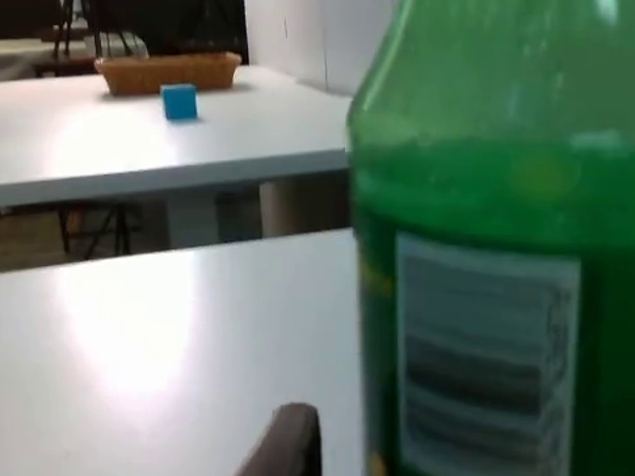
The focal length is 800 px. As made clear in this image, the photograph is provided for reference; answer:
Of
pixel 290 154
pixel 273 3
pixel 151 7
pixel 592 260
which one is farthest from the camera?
pixel 151 7

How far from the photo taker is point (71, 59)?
349.4 centimetres

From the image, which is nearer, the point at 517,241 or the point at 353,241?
the point at 517,241

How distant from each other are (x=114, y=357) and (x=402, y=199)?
1.212ft

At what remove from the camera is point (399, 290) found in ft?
0.311

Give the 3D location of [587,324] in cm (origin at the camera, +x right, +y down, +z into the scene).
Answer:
(2.9, 0.9, 8.4)

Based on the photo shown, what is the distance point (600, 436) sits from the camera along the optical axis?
87mm

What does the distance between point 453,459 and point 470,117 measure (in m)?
0.041

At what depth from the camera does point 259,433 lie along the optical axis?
353mm

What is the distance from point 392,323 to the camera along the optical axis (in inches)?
3.81

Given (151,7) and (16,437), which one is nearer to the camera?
(16,437)

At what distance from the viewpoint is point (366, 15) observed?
4.516 ft

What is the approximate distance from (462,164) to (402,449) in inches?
1.49

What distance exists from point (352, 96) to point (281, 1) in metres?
0.575

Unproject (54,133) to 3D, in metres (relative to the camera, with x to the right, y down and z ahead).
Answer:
(-0.382, -0.153, 1.191)

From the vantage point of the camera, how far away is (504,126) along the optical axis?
87mm

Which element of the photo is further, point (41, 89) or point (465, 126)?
point (41, 89)

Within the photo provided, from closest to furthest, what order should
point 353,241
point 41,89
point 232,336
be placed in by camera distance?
point 232,336 < point 353,241 < point 41,89

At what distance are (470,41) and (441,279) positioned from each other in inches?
1.08

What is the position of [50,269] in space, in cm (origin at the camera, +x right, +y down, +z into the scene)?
(-19.0, 2.3, 58.4)

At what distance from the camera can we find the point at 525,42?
0.087 metres

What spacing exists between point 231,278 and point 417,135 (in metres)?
0.466

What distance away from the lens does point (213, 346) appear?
444mm
